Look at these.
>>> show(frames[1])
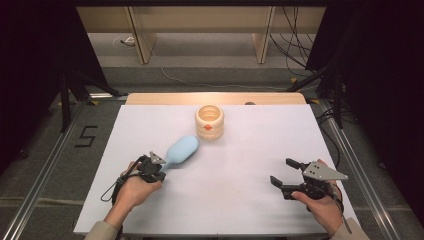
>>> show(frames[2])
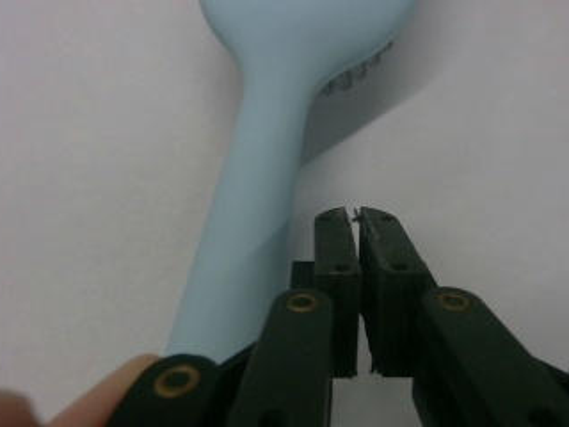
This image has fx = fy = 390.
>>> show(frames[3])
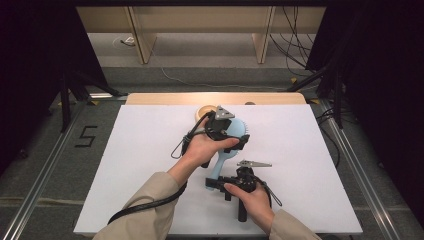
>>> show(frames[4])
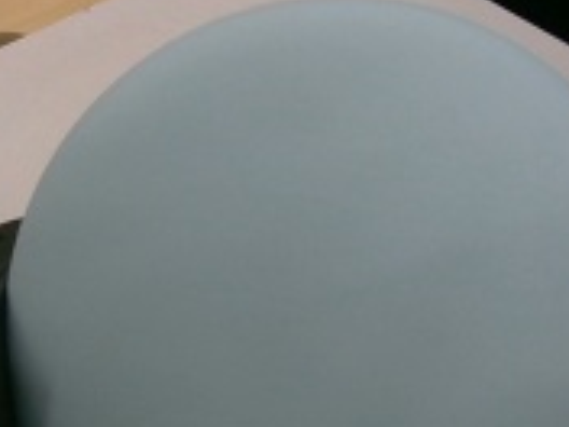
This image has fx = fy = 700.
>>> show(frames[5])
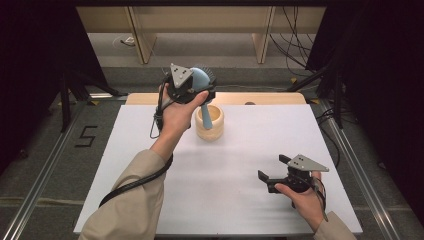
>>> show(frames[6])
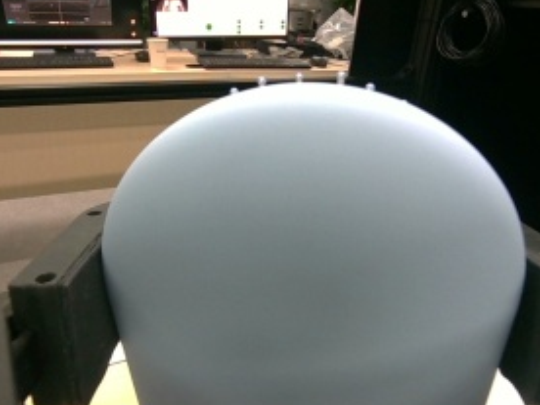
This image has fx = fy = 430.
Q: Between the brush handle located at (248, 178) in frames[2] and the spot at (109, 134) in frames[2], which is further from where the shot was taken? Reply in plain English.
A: Looking at the spot at (109, 134) in frames[2] and the brush handle located at (248, 178) in frames[2], the one further back is the spot at (109, 134) in frames[2].
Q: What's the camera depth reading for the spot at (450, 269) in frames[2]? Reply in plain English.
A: Seen from the camera, the spot at (450, 269) in frames[2] lies at a depth of 121 millimetres.
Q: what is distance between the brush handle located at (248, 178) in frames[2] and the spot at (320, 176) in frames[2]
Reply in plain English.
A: The distance separating the brush handle located at (248, 178) in frames[2] and the spot at (320, 176) in frames[2] is roughly 35 millimetres.
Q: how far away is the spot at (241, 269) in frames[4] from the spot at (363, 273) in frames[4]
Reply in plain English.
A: The straight-line distance between the spot at (363, 273) in frames[4] and the spot at (241, 269) in frames[4] is 12 millimetres.
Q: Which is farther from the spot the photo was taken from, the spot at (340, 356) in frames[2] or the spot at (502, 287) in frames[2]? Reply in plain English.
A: Depth comparison of the spot at (340, 356) in frames[2] and the spot at (502, 287) in frames[2]: the farther is the spot at (502, 287) in frames[2].
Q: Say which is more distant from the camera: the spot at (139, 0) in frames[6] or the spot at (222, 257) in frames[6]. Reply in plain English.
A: Between the spot at (222, 257) in frames[6] and the spot at (139, 0) in frames[6], the one that lies farther from the camera is the spot at (139, 0) in frames[6].
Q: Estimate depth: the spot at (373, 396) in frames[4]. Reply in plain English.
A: From where the picture was taken, the spot at (373, 396) in frames[4] is about 68 millimetres away.
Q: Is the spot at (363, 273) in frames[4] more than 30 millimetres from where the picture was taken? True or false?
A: True.
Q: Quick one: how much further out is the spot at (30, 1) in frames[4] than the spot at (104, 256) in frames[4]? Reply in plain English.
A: The spot at (30, 1) in frames[4] is farther from the camera than the spot at (104, 256) in frames[4] by 361 millimetres.
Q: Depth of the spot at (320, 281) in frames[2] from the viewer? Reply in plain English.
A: The estimated depth of the spot at (320, 281) in frames[2] from the camera is 75 millimetres.
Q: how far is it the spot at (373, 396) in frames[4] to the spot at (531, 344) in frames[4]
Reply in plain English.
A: The direct distance between the spot at (373, 396) in frames[4] and the spot at (531, 344) in frames[4] works out to 16 millimetres.
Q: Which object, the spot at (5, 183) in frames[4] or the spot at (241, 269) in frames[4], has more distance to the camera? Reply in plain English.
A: Between the spot at (5, 183) in frames[4] and the spot at (241, 269) in frames[4], the more distant from the lens is the spot at (5, 183) in frames[4].
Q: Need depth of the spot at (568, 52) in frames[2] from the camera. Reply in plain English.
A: From the look of it, the spot at (568, 52) in frames[2] is 132 millimetres from the camera.
